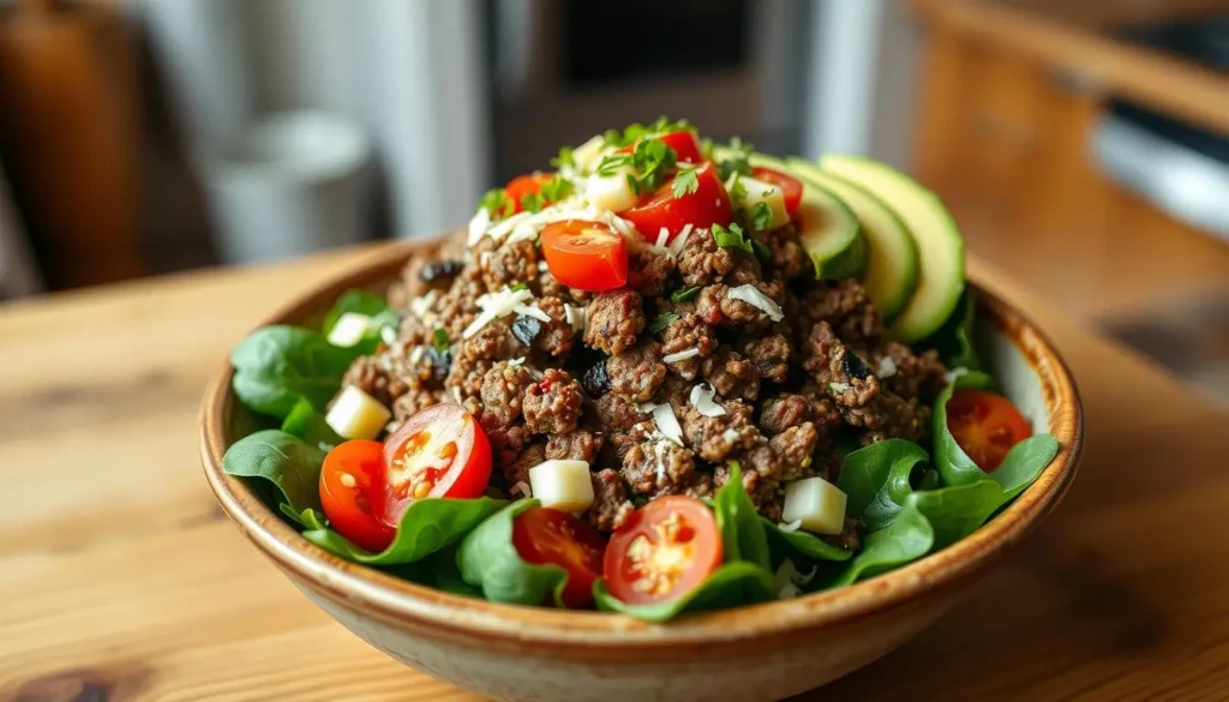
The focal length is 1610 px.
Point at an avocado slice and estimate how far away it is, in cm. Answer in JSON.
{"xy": [925, 238], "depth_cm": 42.5}
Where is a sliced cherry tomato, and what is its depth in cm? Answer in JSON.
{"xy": [433, 460], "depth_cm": 36.8}
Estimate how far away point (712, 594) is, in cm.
32.8
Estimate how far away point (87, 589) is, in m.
0.412
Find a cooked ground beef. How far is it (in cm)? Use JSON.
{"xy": [625, 367], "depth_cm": 37.6}
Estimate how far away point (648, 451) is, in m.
0.366
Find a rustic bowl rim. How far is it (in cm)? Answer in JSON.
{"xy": [612, 625], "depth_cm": 31.7}
